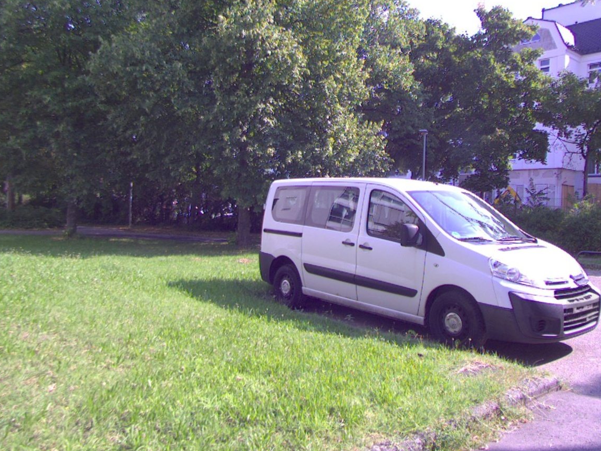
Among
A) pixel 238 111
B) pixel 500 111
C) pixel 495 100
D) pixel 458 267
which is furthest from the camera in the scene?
pixel 495 100

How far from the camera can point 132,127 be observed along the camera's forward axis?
15.8m

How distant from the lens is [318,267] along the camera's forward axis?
7.25m

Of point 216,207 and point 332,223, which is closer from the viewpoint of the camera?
point 332,223

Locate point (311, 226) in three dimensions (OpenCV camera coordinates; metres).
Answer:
(0.16, 0.01, 7.44)

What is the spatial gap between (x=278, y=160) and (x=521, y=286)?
32.3 feet

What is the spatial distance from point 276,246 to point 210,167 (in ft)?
27.6

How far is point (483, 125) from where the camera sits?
2122cm

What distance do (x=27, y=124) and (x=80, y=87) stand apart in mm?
2159

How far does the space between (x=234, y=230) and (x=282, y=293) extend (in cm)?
896

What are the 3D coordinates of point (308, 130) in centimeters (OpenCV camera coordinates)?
(23, -263, 1496)

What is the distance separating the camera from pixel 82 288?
6.47 meters

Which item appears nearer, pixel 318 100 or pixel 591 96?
pixel 318 100

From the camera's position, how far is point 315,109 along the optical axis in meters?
14.7

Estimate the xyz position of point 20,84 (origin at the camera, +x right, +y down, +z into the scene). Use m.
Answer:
(-9.56, -4.62, 17.81)

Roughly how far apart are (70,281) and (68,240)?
11840 mm

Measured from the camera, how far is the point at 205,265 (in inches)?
446

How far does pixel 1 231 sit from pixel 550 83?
72.5 ft

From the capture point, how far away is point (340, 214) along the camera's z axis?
758 cm

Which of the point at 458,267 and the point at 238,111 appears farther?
the point at 238,111

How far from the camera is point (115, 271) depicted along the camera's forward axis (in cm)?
865

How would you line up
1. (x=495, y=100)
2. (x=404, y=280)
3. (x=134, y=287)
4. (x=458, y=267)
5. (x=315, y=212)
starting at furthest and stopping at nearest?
(x=495, y=100), (x=315, y=212), (x=134, y=287), (x=404, y=280), (x=458, y=267)

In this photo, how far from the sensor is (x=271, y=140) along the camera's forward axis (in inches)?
563
